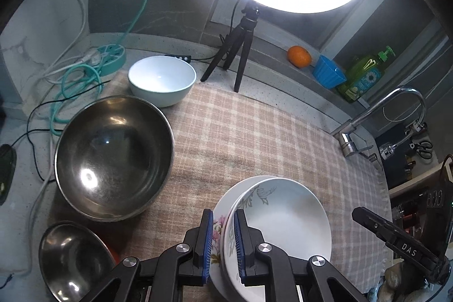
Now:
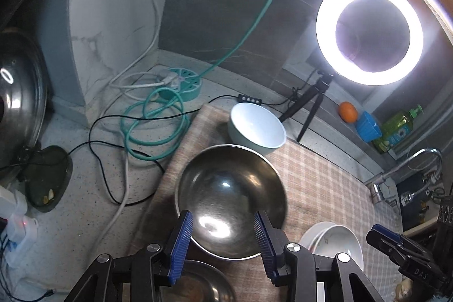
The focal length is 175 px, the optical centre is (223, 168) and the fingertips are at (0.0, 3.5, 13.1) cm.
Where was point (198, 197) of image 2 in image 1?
[78, 160]
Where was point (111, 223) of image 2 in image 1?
[39, 201]
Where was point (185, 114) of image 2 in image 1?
[101, 84]
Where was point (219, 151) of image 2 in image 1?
[96, 107]
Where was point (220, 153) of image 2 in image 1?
[99, 109]
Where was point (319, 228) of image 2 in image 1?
[251, 184]
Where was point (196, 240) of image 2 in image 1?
[72, 204]
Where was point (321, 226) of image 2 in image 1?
[254, 181]
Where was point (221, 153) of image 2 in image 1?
[100, 109]
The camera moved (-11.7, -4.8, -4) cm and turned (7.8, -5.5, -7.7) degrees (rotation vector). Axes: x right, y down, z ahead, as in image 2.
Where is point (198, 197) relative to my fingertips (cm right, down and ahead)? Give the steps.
Same point in image 1: (78, 160)
Lens distortion: too large to triangulate
Depth ~ 21.4 cm
Right of the camera ~ -3.2 cm
Down from the camera ~ 3.6 cm
From the fingertips = (right, down, depth) - fingertips = (-3.2, 3.6, 21.4) - (0.0, 3.5, 13.1) = (-3.2, 0.1, 8.3) cm
Would the fingertips close on that exact spot? no
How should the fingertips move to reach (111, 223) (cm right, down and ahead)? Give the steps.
Same point in image 1: (39, 201)
Lens distortion: too large to triangulate
Depth ~ 20.3 cm
Right of the camera ~ -16.0 cm
Down from the camera ~ 7.8 cm
From the fingertips = (right, down, depth) - fingertips = (-16.0, 7.8, 20.3) - (0.0, 3.5, 13.1) = (-16.0, 4.3, 7.2) cm
Would the fingertips close on that exact spot? no
